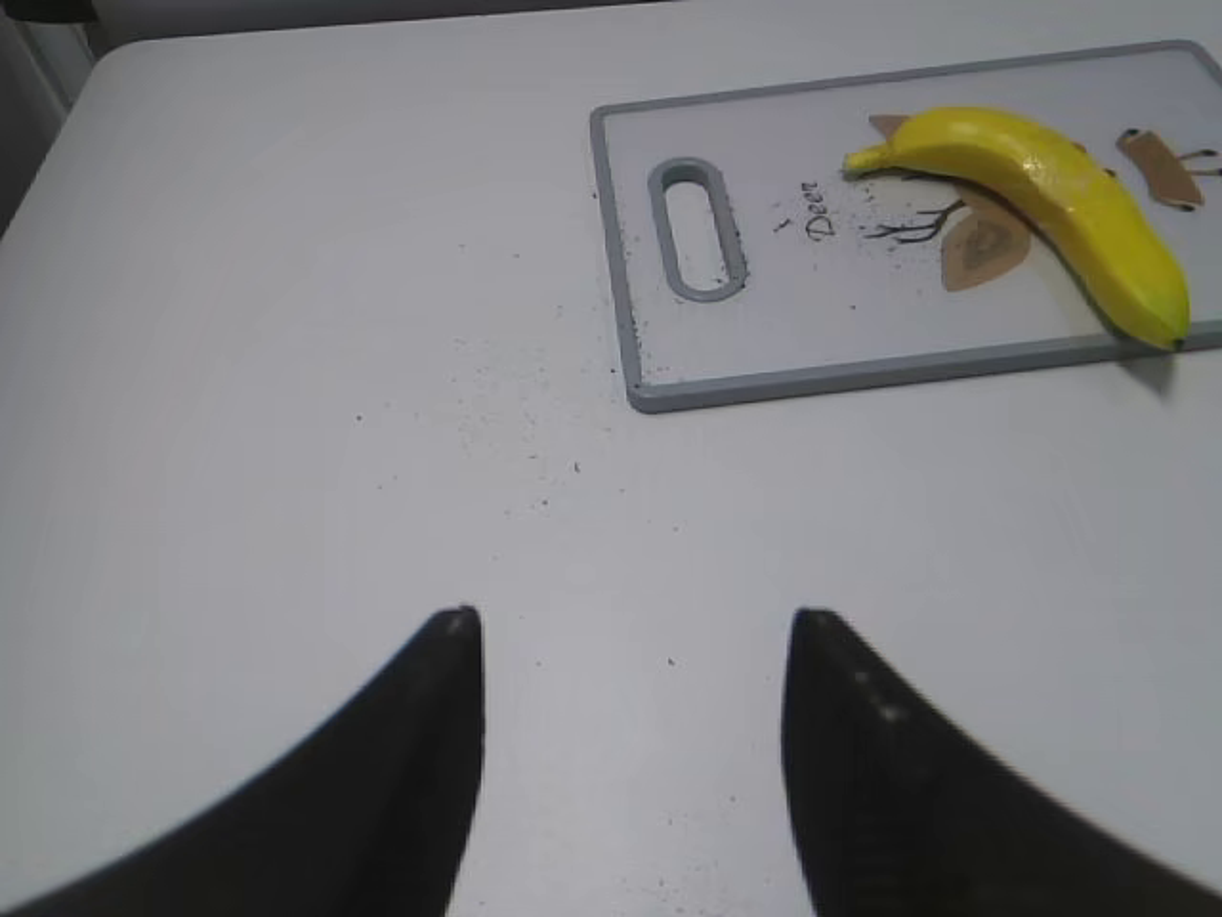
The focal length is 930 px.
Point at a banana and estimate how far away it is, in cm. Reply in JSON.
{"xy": [1083, 211], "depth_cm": 43.4}
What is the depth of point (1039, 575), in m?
0.365
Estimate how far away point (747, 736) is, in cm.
33.5
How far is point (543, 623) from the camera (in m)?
0.366
